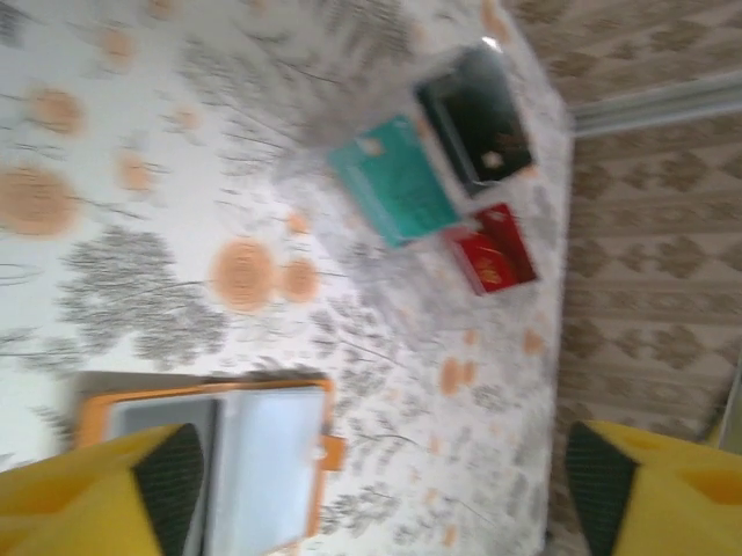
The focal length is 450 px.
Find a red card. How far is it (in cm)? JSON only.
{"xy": [492, 249], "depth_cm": 34.5}
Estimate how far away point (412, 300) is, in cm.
39.5
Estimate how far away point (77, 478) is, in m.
0.069
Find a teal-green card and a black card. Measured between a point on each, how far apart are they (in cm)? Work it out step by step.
Teal-green card: pixel (393, 178), depth ≈ 28.8 cm
Black card: pixel (475, 116), depth ≈ 28.6 cm
Offset in the image plane ≈ 6.6 cm
Depth offset = 28.8 − 28.6 = 0.2 cm
Distance = √(offset in the image plane² + depth offset²) = √(6.6² + 0.2²) = 6.6 cm
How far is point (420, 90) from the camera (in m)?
0.268
